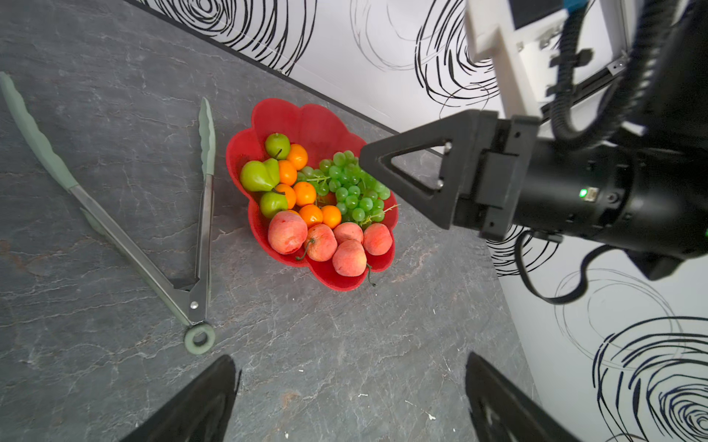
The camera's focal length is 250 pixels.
Judging by depth only, is the point at (528, 185) nearer to the viewer than the point at (119, 240)?
A. Yes
B. No
Answer:
A
Which sits closer to the camera, the point at (317, 174) or the point at (546, 16), in this frame?
A. the point at (546, 16)
B. the point at (317, 174)
Answer:
A
What's the depth of the point at (64, 199) in this frame?
A. 7.2 centimetres
B. 4.3 centimetres
C. 20.4 centimetres
D. 12.1 centimetres
Answer:
C
